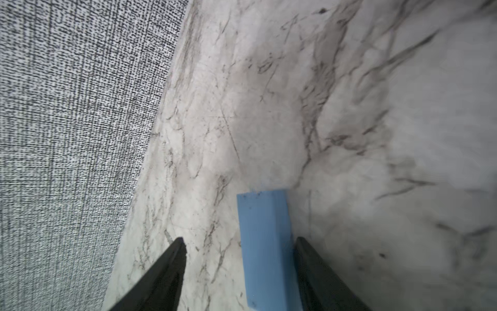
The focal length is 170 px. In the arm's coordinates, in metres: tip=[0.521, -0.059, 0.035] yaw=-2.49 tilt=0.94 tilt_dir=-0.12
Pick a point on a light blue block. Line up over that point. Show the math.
Light blue block: at (270, 281)
Where the gripper would land: (267, 236)
Gap right in the picture ≈ 0.016 m
Gap up in the picture ≈ -0.012 m
Picture right, in the arm's axes = (cos(yaw), sin(yaw)) = (cos(-2.49), sin(-2.49)) = (-0.795, -0.606)
Picture up, in the arm's axes = (-sin(yaw), cos(yaw)) = (0.606, -0.795)
Move = gap right * picture right + gap up * picture up = 0.016 * (-0.795, -0.606) + (-0.012) * (0.606, -0.795) = (-0.020, 0.000) m
Goal = tip + move = (0.521, -0.059) + (-0.020, 0.000) = (0.501, -0.059) m
Distance to move = sqrt((-0.020)^2 + 0.000^2) = 0.02000 m
Lined up to begin with (within 0.02 m)? 0.02000 >= 0.02, so no
